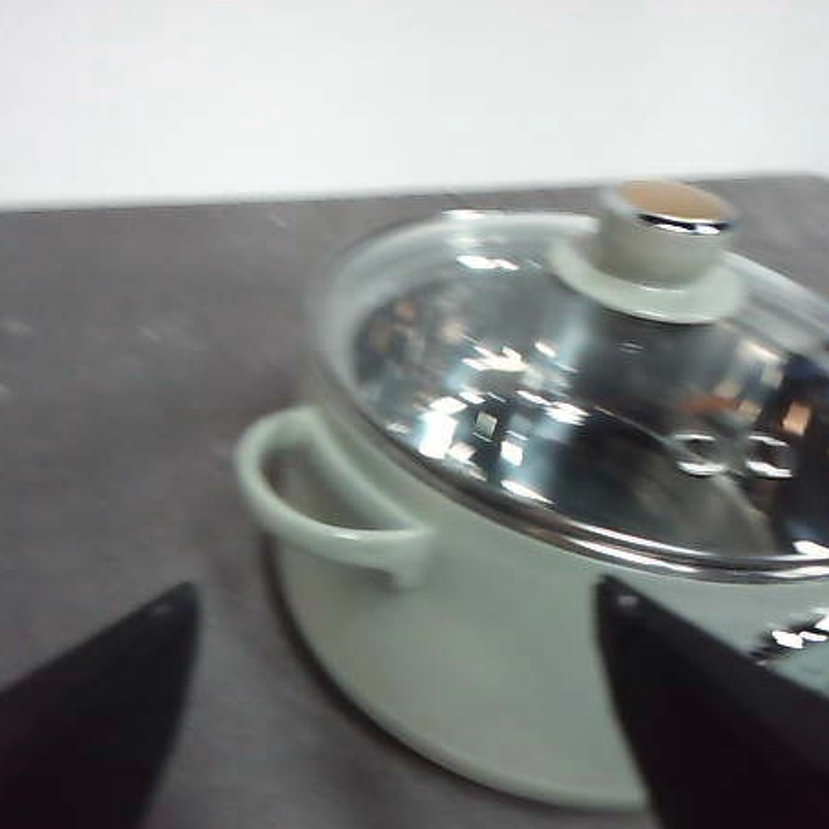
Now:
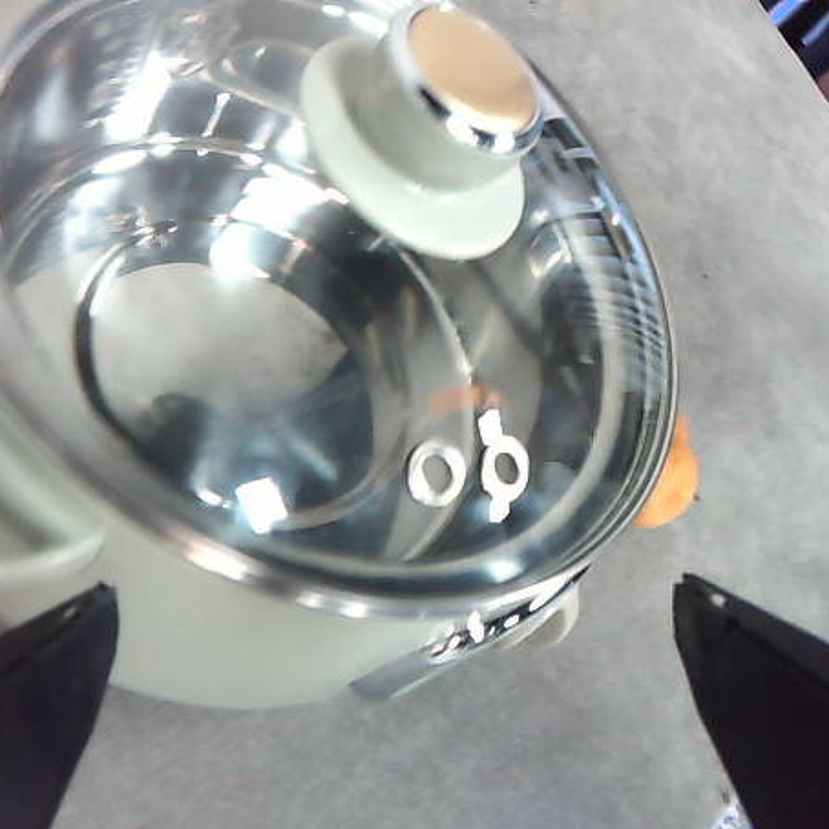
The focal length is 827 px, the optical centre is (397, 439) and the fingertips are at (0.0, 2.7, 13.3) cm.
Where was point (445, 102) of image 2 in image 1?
[653, 216]
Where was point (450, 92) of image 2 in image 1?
[656, 212]
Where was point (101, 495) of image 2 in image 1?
[433, 480]
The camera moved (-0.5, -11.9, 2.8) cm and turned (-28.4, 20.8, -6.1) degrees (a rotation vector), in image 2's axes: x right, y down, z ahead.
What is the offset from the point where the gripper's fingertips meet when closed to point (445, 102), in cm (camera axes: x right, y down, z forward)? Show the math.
Match in image 1: (653, 216)
Lens distortion: small
Without the rotation = (653, 216) rotated by (28.4, -20.8, 6.1) degrees = (422, -291)
Disparity in y = -291 - 102 = -393 px
Pixels from centre = -291 - 439 = -730 px
Depth = (focal length * move down - pixels from centre * move ahead) / disparity = (827 * (-11.9) - (-730) * 2.8) / (-393) = (-9841.3 - (-2044)) / (-393) = -7797.3 / (-393) = 19.8 cm
Right of the camera = (x - centre x) * depth / focal length = (445 - 397) * 19.8 / 827 = 1.1 cm
Down from the camera = (y - centre y) * depth / focal length = (102 - 439) * 19.8 / 827 = -8.1 cm
From the fingertips = (right, down, depth) - fingertips = (1.1, -8.1, 19.8) - (0.0, 2.7, 13.3) = (1.1, -10.8, 6.5) cm
Would closing now pinch that exact spot? no
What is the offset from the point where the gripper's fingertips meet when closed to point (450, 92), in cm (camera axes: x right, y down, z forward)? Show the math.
Match in image 1: (656, 212)
Lens distortion: small
Without the rotation = (656, 212) rotated by (28.4, -20.8, 6.1) degrees = (426, -296)
Disparity in y = -296 - 92 = -388 px
Pixels from centre = -296 - 439 = -735 px
Depth = (focal length * move down - pixels from centre * move ahead) / disparity = (827 * (-11.9) - (-735) * 2.8) / (-388) = (-9841.3 - (-2058)) / (-388) = -7783.3 / (-388) = 20.1 cm
Right of the camera = (x - centre x) * depth / focal length = (450 - 397) * 20.1 / 827 = 1.3 cm
Down from the camera = (y - centre y) * depth / focal length = (92 - 439) * 20.1 / 827 = -8.4 cm
From the fingertips = (right, down, depth) - fingertips = (1.3, -8.4, 20.1) - (0.0, 2.7, 13.3) = (1.3, -11.1, 6.8) cm
Would closing now pinch that exact spot? no
